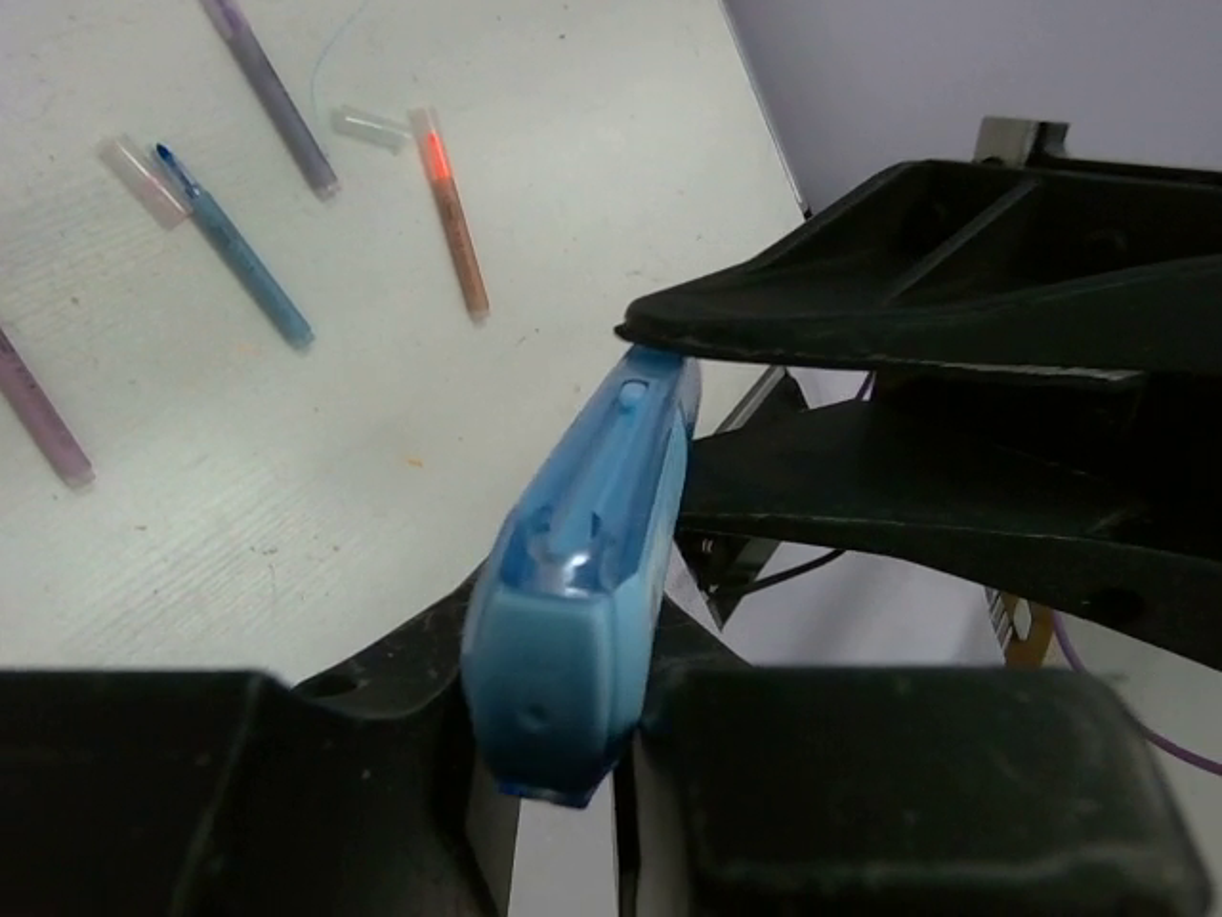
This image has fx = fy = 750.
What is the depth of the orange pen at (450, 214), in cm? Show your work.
Actual size ≈ 12.4 cm
Edge pixels: (420, 109), (481, 322)
Apparent size = √((481 − 420)² + (322 − 109)²) = 222 px
Depth = focal length × actual size / apparent size = 750 × 12.4 / 222 = 41.9 cm
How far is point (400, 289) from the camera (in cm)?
41.4
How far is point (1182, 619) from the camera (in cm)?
11.5
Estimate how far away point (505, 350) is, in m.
0.462
